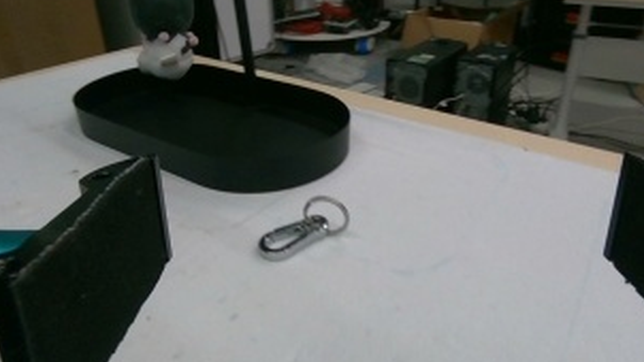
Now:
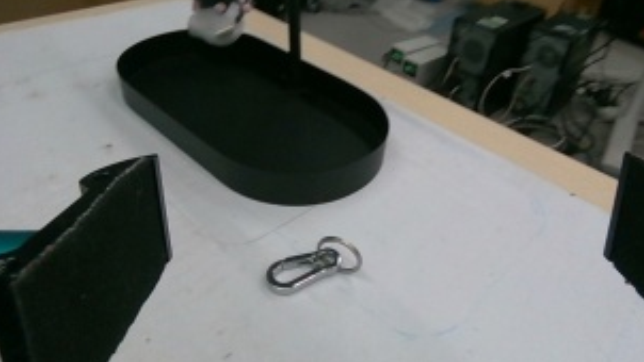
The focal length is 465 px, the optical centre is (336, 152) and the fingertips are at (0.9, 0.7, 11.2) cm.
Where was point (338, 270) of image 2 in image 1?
[327, 233]
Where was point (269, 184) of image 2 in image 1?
[246, 174]
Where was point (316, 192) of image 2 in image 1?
[292, 176]
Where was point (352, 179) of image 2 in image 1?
[324, 162]
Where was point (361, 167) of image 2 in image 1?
[330, 150]
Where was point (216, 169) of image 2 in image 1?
[190, 173]
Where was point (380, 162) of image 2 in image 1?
[347, 149]
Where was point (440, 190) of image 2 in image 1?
[408, 161]
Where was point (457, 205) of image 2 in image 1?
[426, 170]
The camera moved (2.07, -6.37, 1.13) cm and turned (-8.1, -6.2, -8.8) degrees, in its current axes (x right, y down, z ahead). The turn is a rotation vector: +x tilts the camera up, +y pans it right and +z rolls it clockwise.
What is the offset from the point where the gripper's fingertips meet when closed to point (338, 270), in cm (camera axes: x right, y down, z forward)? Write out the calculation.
In image 1: (327, 233)
Lens distortion: small
Corrected for the turn = (327, 233) rotated by (8.1, 6.2, 8.8) degrees = (370, 168)
Parallax in y = 168 - 270 = -102 px
Pixels from centre = 168 - 152 = 16 px
Depth = (focal length * move down - pixels from centre * move ahead) / parallax = (465 * (-6.37) - 16 * 1.13) / (-102) = (-2962.05 - 18.08) / (-102) = -2980.13 / (-102) = 29.2 cm
Right of the camera = (x - centre x) * depth / focal length = (338 - 336) * 29.2 / 465 = 0.1 cm
Down from the camera = (y - centre y) * depth / focal length = (270 - 152) * 29.2 / 465 = 7.4 cm
From the fingertips = (right, down, depth) - fingertips = (0.1, 7.4, 29.2) - (0.9, 0.7, 11.2) = (-0.8, 6.7, 18.0) cm
If I closed now, would that point be between the fingertips? no
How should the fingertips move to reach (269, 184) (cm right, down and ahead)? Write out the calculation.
In image 1: (246, 174)
Lens distortion: small
Corrected for the turn = (246, 174) rotated by (8.1, 6.2, 8.8) degrees = (300, 98)
Parallax in y = 98 - 184 = -86 px
Pixels from centre = 98 - 152 = -54 px
Depth = (focal length * move down - pixels from centre * move ahead) / parallax = (465 * (-6.37) - (-54) * 1.13) / (-86) = (-2962.05 - (-61.02)) / (-86) = -2901.03 / (-86) = 33.7 cm
Right of the camera = (x - centre x) * depth / focal length = (269 - 336) * 33.7 / 465 = -4.9 cm
Down from the camera = (y - centre y) * depth / focal length = (184 - 152) * 33.7 / 465 = 2.3 cm
From the fingertips = (right, down, depth) - fingertips = (-4.9, 2.3, 33.7) - (0.9, 0.7, 11.2) = (-5.8, 1.6, 22.5) cm
If I closed now, would that point be between the fingertips? no
